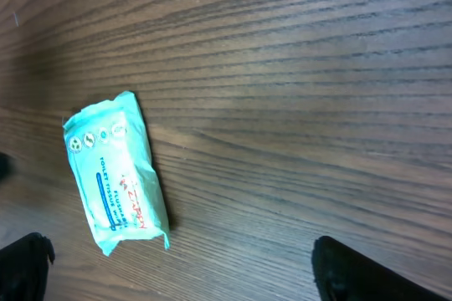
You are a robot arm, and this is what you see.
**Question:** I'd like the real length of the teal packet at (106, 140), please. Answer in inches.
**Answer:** Approximately 4.4 inches.

